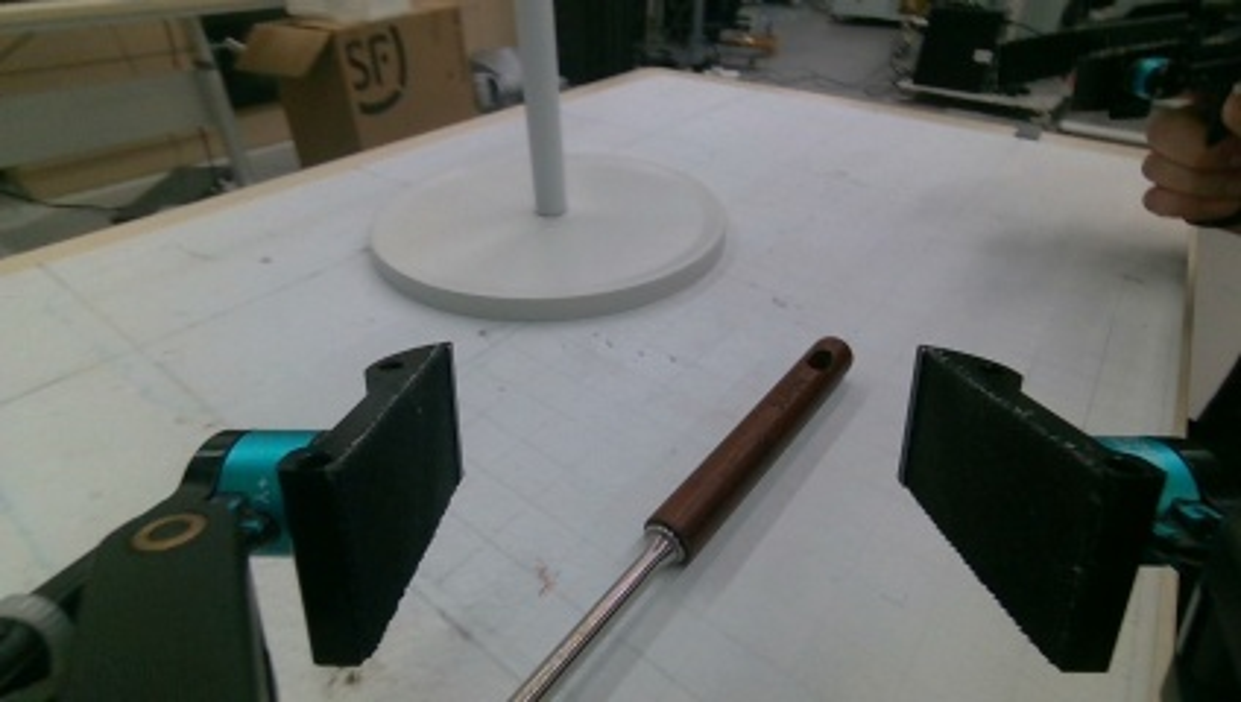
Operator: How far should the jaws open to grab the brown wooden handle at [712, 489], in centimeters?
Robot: 1.6 cm
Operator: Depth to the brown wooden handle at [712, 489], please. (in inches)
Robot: 7.9 in
